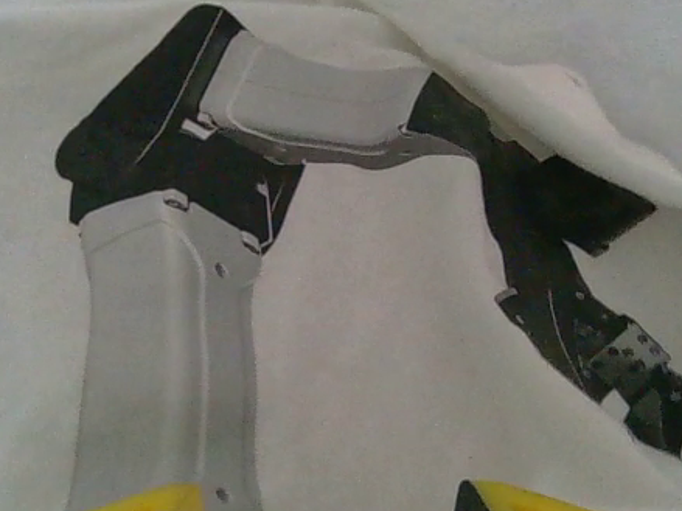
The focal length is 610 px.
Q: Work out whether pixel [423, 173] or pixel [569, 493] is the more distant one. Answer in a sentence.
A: When pixel [423, 173] and pixel [569, 493] are compared by camera distance, the farther is pixel [423, 173].
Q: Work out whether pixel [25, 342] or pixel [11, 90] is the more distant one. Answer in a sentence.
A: When pixel [25, 342] and pixel [11, 90] are compared by camera distance, the farther is pixel [11, 90].
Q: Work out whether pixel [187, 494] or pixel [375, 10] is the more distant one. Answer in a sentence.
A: When pixel [187, 494] and pixel [375, 10] are compared by camera distance, the farther is pixel [375, 10].
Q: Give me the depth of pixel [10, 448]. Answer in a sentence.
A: The distance between the lens and pixel [10, 448] is 12.2 centimeters.
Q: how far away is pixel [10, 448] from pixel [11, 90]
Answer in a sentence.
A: Pixel [11, 90] and pixel [10, 448] are 9.8 centimeters apart.
